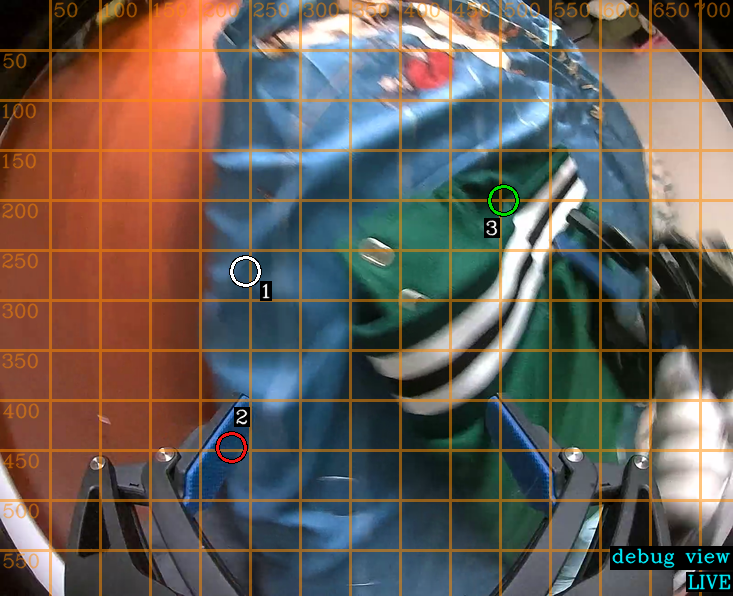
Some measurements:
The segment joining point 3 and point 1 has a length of 0.164 m.
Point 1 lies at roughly 0.140 m from the camera.
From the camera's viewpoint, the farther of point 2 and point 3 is point 3.
